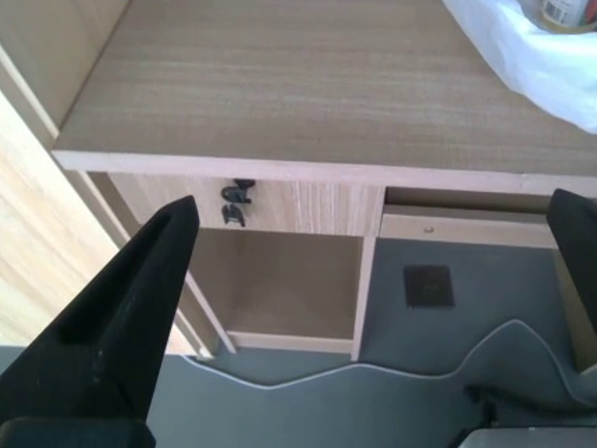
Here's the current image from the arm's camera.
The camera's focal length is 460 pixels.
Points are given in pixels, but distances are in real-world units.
Prompt: Between the spot at 322,164 and the spot at 100,387, what's the distance? Tell me briefly.
Response: Approximately 34.5 centimeters.

Prompt: The spot at 322,164 or the spot at 100,387: which one is farther away from the camera? Answer in a sentence.
Response: The spot at 322,164 lies farther out.

Prompt: Please estimate how far the spot at 78,354 lies from the spot at 333,359. Answer in a sentence.
Response: That's roughly 97.4 centimeters.

Prompt: What's the camera depth reading for the spot at 486,148? Tell me briefly.
Response: Roughly 41.2 centimeters from the viewpoint.

Prompt: Tell me the distance between the spot at 486,148 and the spot at 85,148. Tell me briefly.
Response: roughly 36.7 centimeters

